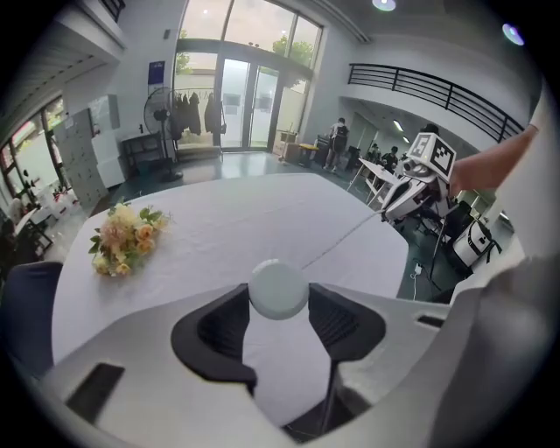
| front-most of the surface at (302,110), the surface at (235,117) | the surface at (235,117) |
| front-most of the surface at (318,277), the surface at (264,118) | the surface at (318,277) |
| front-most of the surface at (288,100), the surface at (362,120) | the surface at (288,100) |
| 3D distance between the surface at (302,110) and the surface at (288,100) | 2.1 ft |
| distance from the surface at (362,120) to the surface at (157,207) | 24.5 ft |
